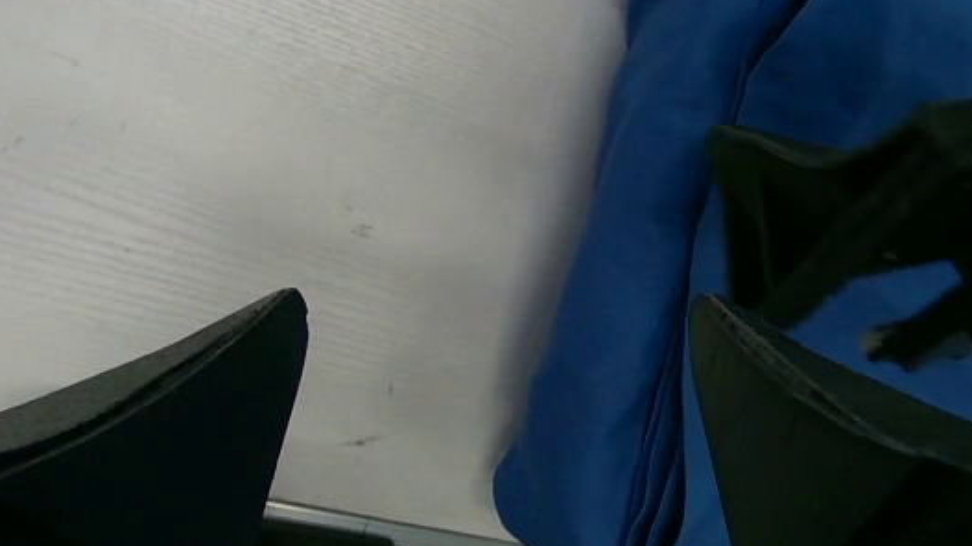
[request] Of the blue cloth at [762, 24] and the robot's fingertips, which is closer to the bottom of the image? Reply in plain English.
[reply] The robot's fingertips are closer to the bottom edge than the blue cloth at [762, 24].
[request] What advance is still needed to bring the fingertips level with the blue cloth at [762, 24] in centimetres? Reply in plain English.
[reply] 15.8 centimeters along the approach axis.
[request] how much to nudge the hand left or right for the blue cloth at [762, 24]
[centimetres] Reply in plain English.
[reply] About 9.6 centimeters to the right, I think.
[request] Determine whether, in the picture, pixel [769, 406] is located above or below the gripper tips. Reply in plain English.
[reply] In the picture, pixel [769, 406] is below the gripper tips.
